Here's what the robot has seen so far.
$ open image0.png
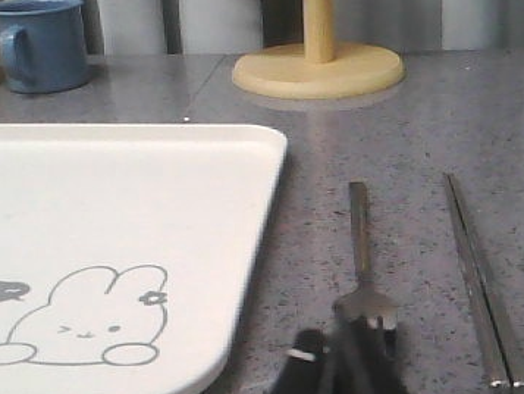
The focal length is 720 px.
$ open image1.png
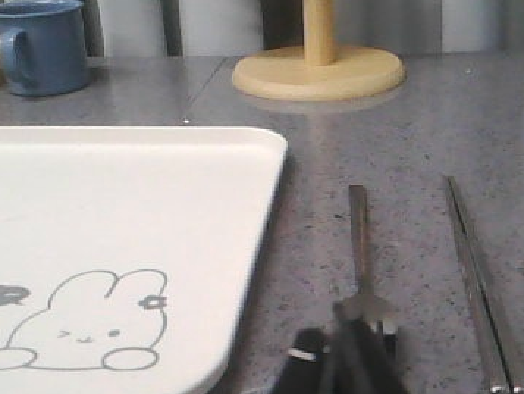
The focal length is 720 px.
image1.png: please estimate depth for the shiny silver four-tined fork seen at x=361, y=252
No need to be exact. 335 millimeters
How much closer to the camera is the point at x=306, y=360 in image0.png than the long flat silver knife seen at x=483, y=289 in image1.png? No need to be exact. 197 millimeters
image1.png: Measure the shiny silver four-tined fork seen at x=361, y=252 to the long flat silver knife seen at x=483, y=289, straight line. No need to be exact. 61 millimeters
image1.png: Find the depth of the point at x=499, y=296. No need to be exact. 297 millimeters
